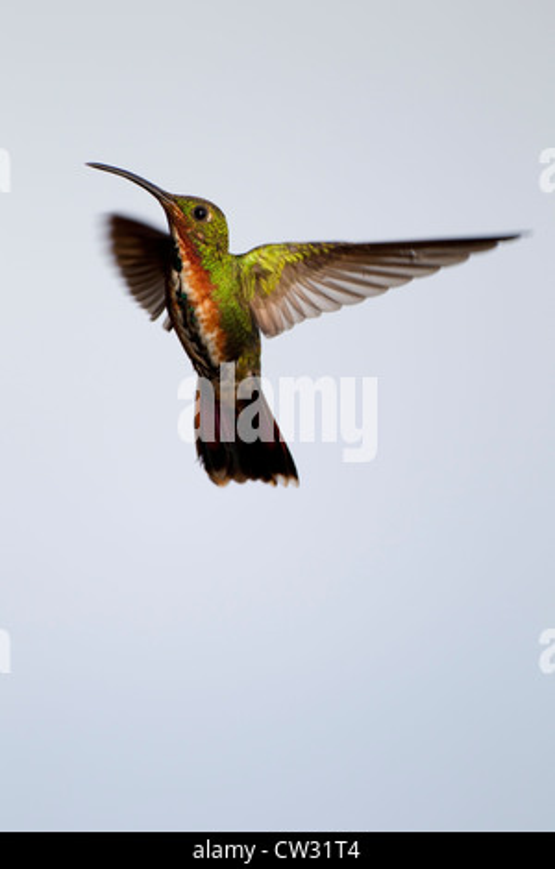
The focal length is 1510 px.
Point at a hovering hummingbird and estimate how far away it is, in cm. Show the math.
Pixel: (252, 307)
Edges: (152, 318), (515, 237)
Span in pixels = √((515 − 152)² + (318 − 237)²) = 372 px
Actual span ≈ 10.0 cm
Depth = focal length × actual span / span in pixels = 1510 × 10.0 / 372 = 40.6 cm
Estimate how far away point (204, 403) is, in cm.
40.7
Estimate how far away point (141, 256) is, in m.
0.450
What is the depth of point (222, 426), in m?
0.409
